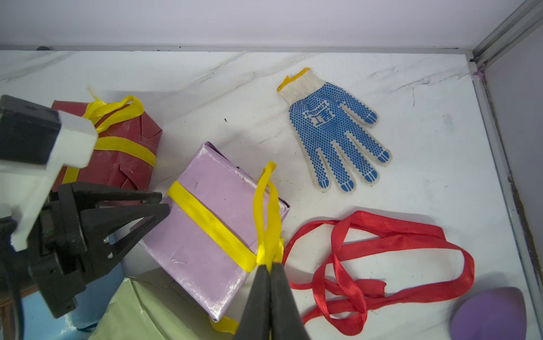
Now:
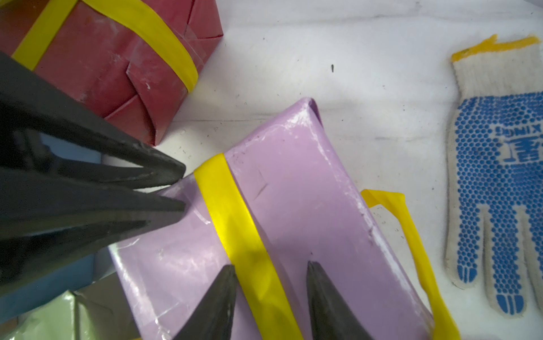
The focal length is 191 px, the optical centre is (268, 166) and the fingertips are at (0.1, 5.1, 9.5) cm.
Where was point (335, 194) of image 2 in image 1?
[225, 172]
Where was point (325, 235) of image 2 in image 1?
[227, 189]
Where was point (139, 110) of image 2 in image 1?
[131, 185]
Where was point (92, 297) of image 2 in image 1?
[138, 278]
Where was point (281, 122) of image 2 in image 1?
[196, 156]
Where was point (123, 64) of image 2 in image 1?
[117, 166]
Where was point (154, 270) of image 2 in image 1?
[163, 240]
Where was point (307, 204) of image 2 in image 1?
[216, 181]
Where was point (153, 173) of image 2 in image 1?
[149, 202]
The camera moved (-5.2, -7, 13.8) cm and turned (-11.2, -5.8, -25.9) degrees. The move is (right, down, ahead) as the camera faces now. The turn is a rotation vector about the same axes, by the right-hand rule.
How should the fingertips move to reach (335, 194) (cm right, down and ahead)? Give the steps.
Match in image 1: (225, 172)
Lens distortion: small
Corrected for the turn = (225, 172) rotated by (11.2, 5.8, 25.9) degrees = (254, 121)
Disparity in x = 254 - 335 = -81 px
Pixels from centre = 254 - 268 = -14 px
Depth = (focal length × move right - pixels from centre × move ahead) / disparity = (191 × (-5.2) - (-14) × 13.8) / (-81) = (-993.2 - (-193.2)) / (-81) = -800 / (-81) = 9.9 cm
Right of the camera = (x - centre x) × depth / focal length = (335 - 268) × 9.9 / 191 = 3.5 cm
Down from the camera = (y - centre y) × depth / focal length = (194 - 166) × 9.9 / 191 = 1.5 cm
From the fingertips = (right, down, depth) - fingertips = (3.5, 1.5, 9.9) - (0.1, 5.1, 9.5) = (3.4, -3.6, 0.4) cm
Between the fingers? no
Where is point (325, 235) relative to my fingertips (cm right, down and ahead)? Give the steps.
Match in image 1: (227, 189)
Lens distortion: small
Corrected for the turn = (227, 189) rotated by (11.2, 5.8, 25.9) degrees = (249, 137)
Disparity in y = 137 - 235 = -98 px
Pixels from centre = 137 - 166 = -29 px
Depth = (focal length × move down - pixels from centre × move ahead) / disparity = (191 × (-7) - (-29) × 13.8) / (-98) = (-1337 - (-400.2)) / (-98) = -936.8 / (-98) = 9.6 cm
Right of the camera ≈ 2.9 cm
Down from the camera ≈ 3.3 cm
From the fingertips = (right, down, depth) - fingertips = (2.9, 3.3, 9.6) - (0.1, 5.1, 9.5) = (2.8, -1.8, 0.1) cm
Between the fingers? maybe
